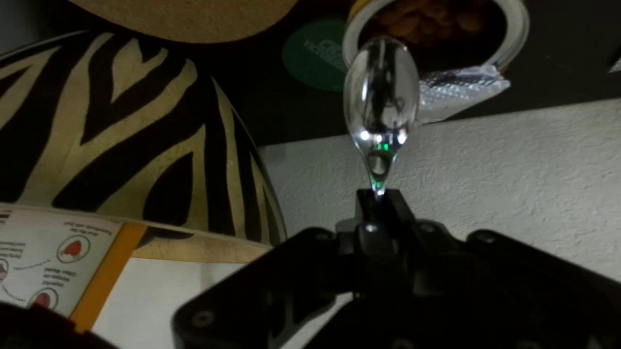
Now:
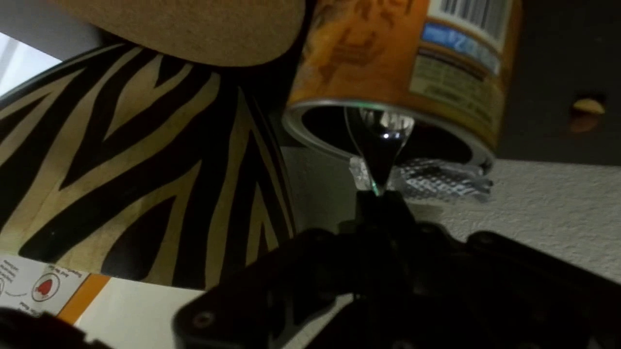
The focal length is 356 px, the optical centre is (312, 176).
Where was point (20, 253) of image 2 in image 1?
[54, 204]
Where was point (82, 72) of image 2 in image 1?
[59, 49]
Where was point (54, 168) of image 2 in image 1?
[68, 126]
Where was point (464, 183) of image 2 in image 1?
[459, 85]
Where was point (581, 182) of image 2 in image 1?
[494, 128]
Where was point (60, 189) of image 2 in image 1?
[81, 144]
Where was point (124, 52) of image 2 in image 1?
[96, 36]
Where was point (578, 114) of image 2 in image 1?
hidden
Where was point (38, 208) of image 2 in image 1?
[63, 162]
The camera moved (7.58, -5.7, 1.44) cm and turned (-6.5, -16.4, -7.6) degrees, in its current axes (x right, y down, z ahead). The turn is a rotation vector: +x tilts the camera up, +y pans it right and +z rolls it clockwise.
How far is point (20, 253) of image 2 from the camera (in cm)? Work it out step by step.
In image 1: (54, 204)
Lens distortion: small
Without the rotation = (54, 204) rotated by (6.5, 16.4, 7.6) degrees = (186, 139)
Shift in x = 186 - 20 = 166 px
Pixels from centre = 186 - 312 = -126 px
Depth = (focal length * move right - pixels from centre * move ahead) / shift = (356 * 7.58 - (-126) * 1.44) / 166 = (2698.48 - (-181.44)) / 166 = 2879.92 / 166 = 17.3 cm
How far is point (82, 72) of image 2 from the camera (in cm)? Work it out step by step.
In image 1: (59, 49)
Lens distortion: small
Without the rotation = (59, 49) rotated by (6.5, 16.4, 7.6) degrees = (200, -1)
Shift in x = 200 - 82 = 118 px
Pixels from centre = 200 - 312 = -112 px
Depth = (focal length * move right - pixels from centre * move ahead) / shift = (356 * 7.58 - (-112) * 1.44) / 118 = (2698.48 - (-161.28)) / 118 = 2859.76 / 118 = 24.2 cm
